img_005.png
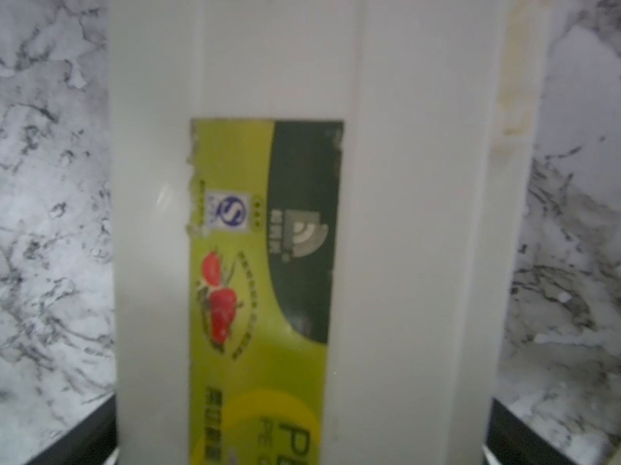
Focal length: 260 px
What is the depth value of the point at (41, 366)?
about 3.7 inches

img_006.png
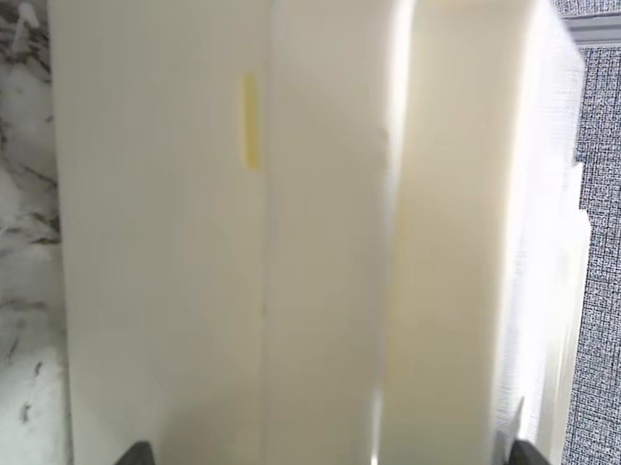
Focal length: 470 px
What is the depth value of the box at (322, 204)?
about 2.8 inches

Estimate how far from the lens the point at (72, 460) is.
about 4.6 inches

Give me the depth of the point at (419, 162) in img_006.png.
about 2.6 inches

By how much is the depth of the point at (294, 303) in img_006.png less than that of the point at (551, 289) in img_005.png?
0.8 inches

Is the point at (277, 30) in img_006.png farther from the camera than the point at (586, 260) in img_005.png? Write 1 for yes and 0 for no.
0

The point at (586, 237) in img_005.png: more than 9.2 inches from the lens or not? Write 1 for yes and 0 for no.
0

